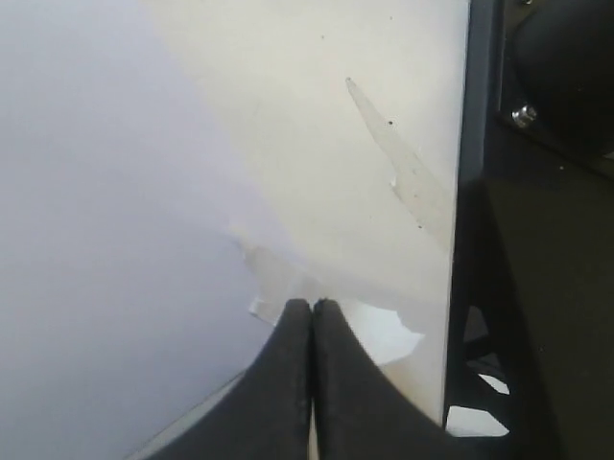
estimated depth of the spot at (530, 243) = 17.3 centimeters
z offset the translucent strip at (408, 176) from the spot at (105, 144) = 3.9 centimeters
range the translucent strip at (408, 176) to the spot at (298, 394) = 10.9 centimeters
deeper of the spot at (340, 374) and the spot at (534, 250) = The spot at (534, 250)
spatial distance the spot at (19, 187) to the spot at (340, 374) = 9.2 centimeters
